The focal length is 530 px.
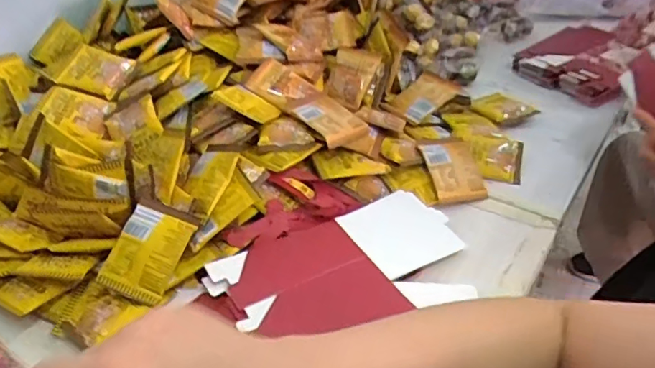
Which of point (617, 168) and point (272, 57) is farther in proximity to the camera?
point (617, 168)

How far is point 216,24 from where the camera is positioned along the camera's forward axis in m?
0.774

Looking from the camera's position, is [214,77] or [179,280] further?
[214,77]

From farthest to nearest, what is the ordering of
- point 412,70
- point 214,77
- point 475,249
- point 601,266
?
point 601,266, point 412,70, point 214,77, point 475,249

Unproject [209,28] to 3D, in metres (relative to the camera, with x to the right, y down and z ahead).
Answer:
(-0.170, -0.224, 0.769)

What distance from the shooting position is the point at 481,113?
794 mm

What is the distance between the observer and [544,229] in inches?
23.81

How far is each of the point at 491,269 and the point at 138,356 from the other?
0.412m

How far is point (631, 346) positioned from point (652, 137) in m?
0.355

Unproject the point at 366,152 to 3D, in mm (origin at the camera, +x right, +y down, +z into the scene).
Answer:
(49, -39, 671)

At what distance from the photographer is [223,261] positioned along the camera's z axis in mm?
522

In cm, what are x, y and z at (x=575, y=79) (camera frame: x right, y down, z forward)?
(37.8, -15.9, 81.3)

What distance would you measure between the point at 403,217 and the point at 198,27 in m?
0.409

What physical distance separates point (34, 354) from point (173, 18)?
0.457m

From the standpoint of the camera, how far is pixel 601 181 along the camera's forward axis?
121.8 cm

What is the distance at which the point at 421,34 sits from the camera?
0.914m

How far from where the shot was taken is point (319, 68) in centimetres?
75.3

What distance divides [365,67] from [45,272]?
0.463 m

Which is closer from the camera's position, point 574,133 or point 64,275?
point 64,275

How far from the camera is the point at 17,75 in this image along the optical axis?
726 mm

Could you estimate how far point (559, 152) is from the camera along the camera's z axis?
2.353 feet

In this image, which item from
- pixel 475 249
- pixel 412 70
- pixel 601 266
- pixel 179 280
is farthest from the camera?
pixel 601 266

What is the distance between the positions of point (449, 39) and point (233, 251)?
590 mm
